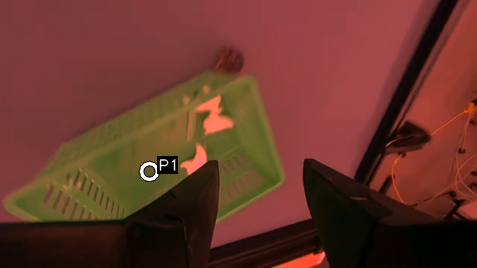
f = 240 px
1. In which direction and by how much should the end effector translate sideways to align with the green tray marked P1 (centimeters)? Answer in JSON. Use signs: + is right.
{"right_cm": -8.8}
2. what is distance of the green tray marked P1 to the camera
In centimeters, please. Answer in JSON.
{"estimate_cm": 21.4}
